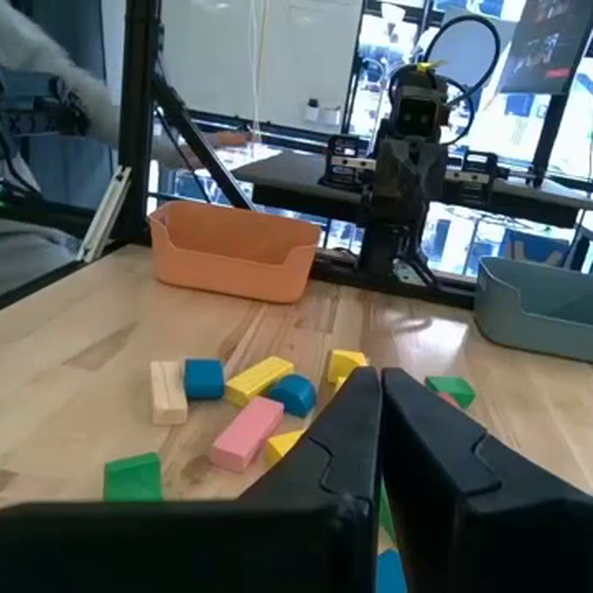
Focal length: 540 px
Input: For a robot that picked up the yellow block at <259, 378>, which way would it carry it to reach the small green block at <134, 471>, left or right in the frame?
Output: left
Input: Tell me: which way should the gripper move sideways to avoid the pink bar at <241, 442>, left or right?
Output: right
Input: Which way in the image, up or down, should the robot move the yellow block at <259, 378> to put it at the small green block at <134, 471>?
Output: down
Input: In camera depth, does carrying the small green block at <134, 471> to the yellow block at <259, 378> take it farther from the lens or closer to the lens?
Output: farther
